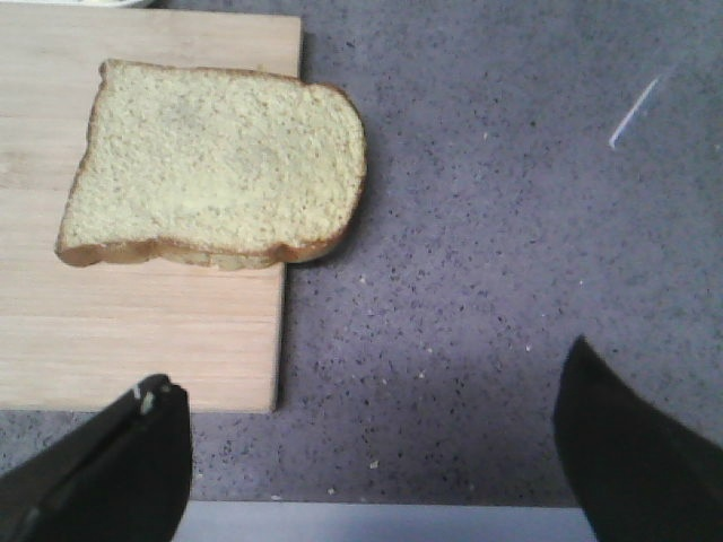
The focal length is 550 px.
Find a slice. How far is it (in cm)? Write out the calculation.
Location: (224, 168)
Opposite edges: (82, 161), (362, 184)
Span in pixels = sqrt((362 - 82)**2 + (184 - 161)**2) = 281 px
Real span ~ 14.1 cm
Depth = focal length * real span / span in pixels = 550 * 14.1 / 281 = 27.6 cm
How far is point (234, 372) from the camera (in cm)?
25.9
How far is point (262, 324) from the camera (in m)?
0.27
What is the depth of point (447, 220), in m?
0.32
